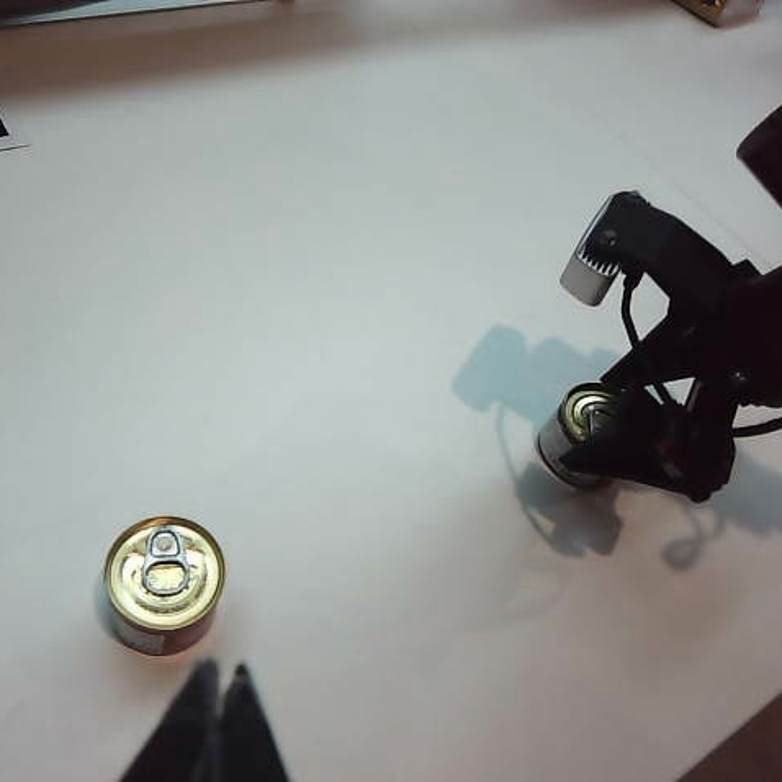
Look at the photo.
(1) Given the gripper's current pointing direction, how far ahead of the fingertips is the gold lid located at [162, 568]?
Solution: about 18.0 centimeters
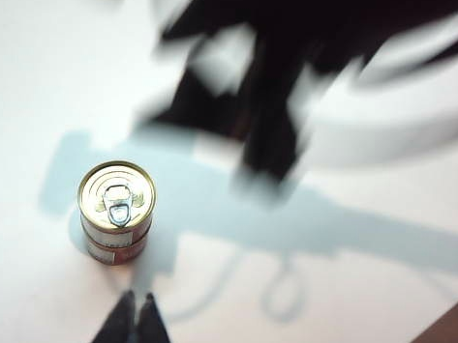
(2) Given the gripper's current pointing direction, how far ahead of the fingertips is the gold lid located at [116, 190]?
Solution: about 19.3 centimeters
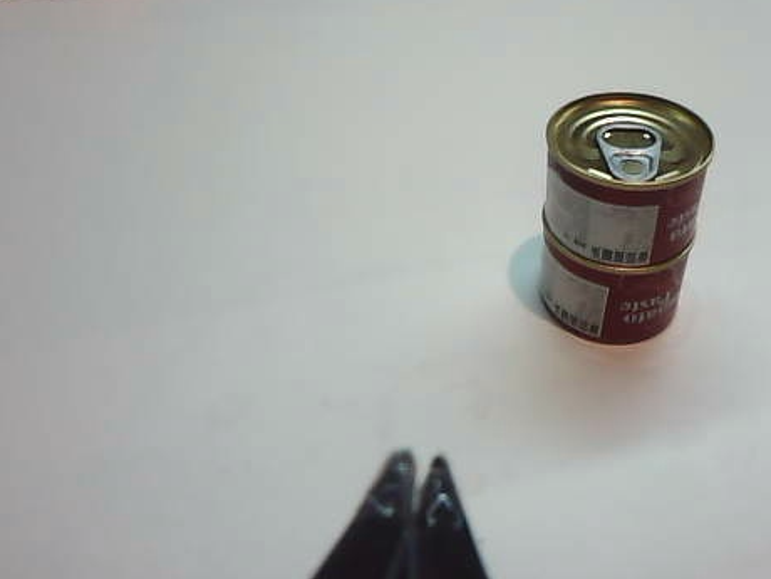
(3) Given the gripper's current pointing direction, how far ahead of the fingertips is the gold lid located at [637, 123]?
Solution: about 16.1 centimeters
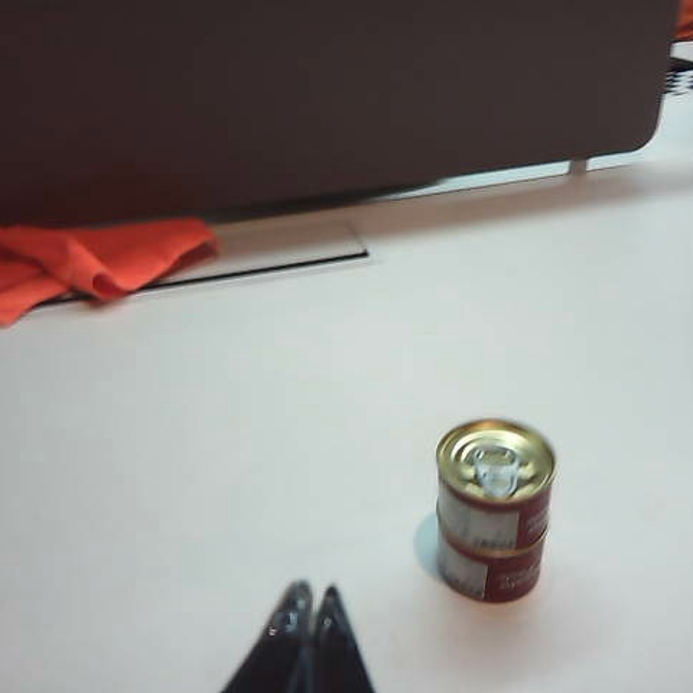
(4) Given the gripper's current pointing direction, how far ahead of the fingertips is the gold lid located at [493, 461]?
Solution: about 17.6 centimeters
